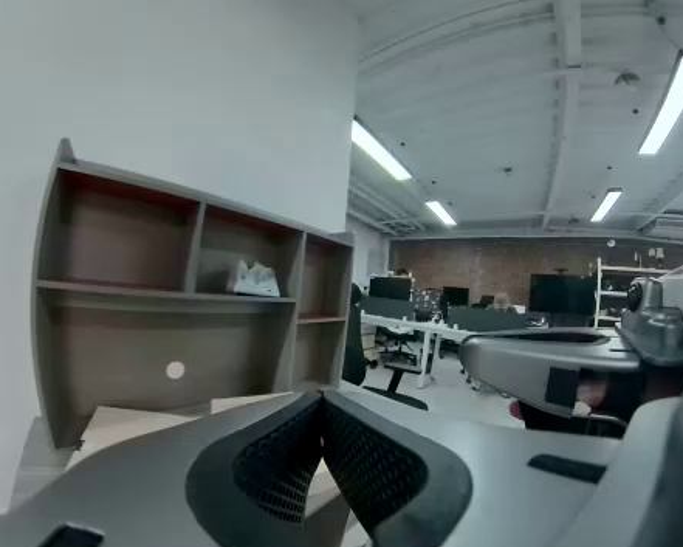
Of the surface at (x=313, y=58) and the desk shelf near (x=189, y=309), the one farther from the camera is the surface at (x=313, y=58).
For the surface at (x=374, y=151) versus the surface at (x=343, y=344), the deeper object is the surface at (x=374, y=151).
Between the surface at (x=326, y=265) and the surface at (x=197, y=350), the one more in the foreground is the surface at (x=197, y=350).
